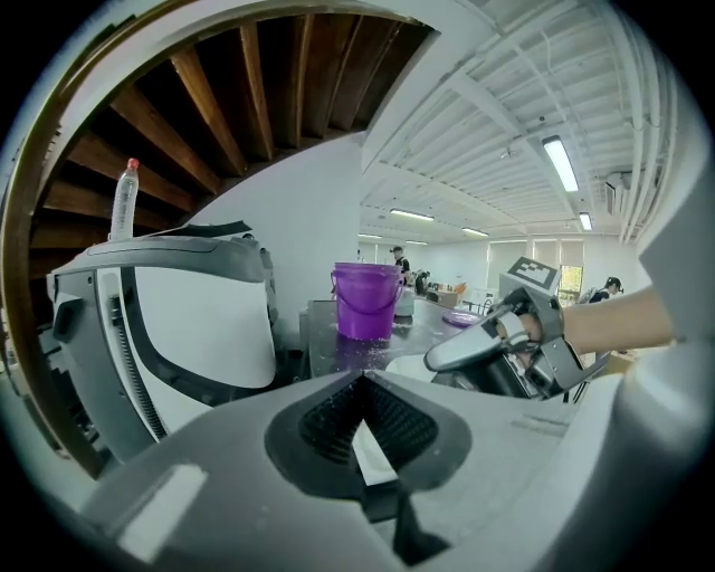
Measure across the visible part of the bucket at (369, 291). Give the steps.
Physical span ≈ 12.9 cm
Opposite edges: (336, 301), (396, 301)
Apparent span = 396 - 336 = 60 px
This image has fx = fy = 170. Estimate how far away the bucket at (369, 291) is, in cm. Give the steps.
Depth = focal length * physical span / apparent span = 170 * 12.9 / 60 = 36.5 cm
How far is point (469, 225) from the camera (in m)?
4.106
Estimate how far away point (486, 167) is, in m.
1.715
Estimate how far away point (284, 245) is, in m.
1.436
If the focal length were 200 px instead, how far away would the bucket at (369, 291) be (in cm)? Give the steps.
Depth = focal length * physical span / apparent span = 200 * 12.9 / 60 = 43.0 cm
